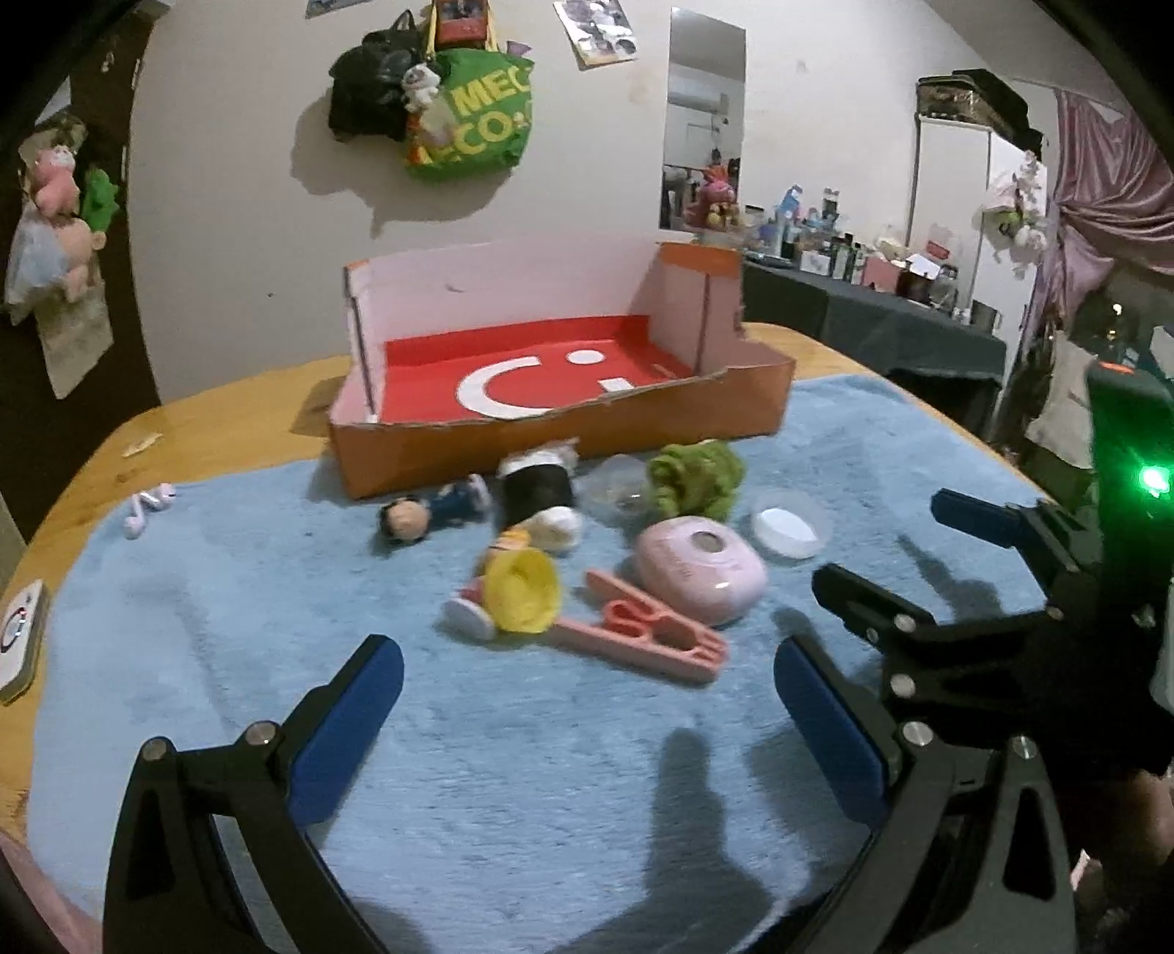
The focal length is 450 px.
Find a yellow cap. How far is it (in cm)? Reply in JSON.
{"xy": [523, 597], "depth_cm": 15.6}
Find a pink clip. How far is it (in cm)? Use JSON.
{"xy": [646, 634], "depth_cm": 14.8}
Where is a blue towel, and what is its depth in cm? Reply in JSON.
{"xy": [536, 800], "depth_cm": 11.2}
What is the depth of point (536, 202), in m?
1.095
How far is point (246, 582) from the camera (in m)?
0.168
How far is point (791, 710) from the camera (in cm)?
9.6
